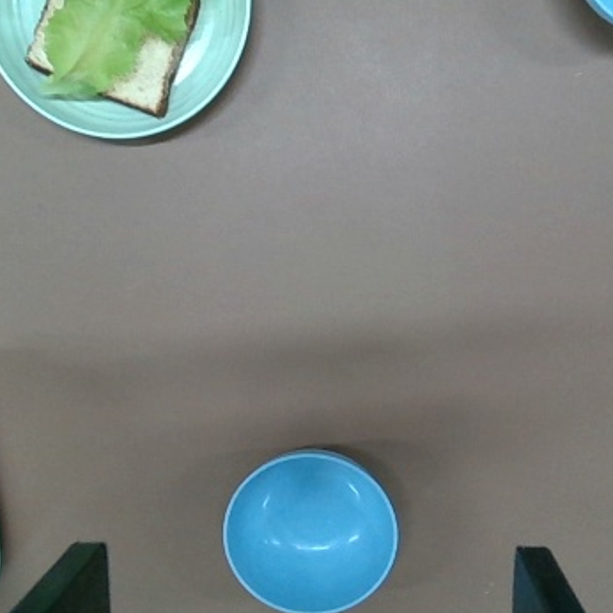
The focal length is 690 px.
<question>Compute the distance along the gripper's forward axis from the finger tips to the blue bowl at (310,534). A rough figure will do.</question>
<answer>About 16 inches</answer>
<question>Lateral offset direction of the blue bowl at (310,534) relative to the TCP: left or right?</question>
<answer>Left</answer>
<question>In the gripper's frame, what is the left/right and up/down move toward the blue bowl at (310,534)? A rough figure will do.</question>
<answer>1 inch to the left / 7 inches down</answer>
